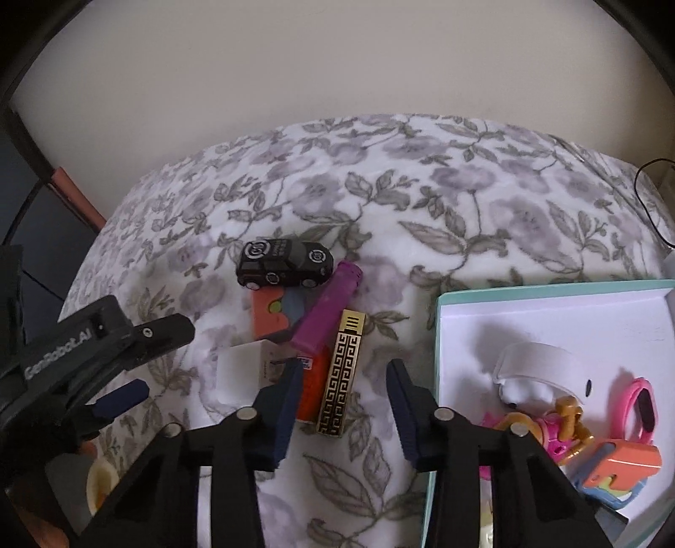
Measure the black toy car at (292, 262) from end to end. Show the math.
True size ≈ 7.0 cm
Edges: (237, 265), (333, 261)
Apparent size = sqrt((333 - 237)^2 + (265 - 261)^2) = 96 px
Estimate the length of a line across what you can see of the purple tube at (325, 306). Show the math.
True size ≈ 1.8 cm
Edges: (317, 301), (340, 316)
Apparent size = sqrt((340 - 317)^2 + (316 - 301)^2) = 27 px
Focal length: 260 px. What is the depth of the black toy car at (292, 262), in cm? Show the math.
Distance = focal length * true size / apparent size = 260 * 7.0 / 96 = 19.0 cm
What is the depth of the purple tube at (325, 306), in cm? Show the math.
Distance = focal length * true size / apparent size = 260 * 1.8 / 27 = 17.3 cm
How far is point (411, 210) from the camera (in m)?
0.22
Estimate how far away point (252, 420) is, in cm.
7.4
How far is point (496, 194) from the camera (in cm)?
20.4
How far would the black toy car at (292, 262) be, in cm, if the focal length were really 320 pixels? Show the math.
Distance = focal length * true size / apparent size = 320 * 7.0 / 96 = 23.3 cm
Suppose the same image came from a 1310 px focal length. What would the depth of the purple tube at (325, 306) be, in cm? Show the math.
Distance = focal length * true size / apparent size = 1310 * 1.8 / 27 = 87.3 cm
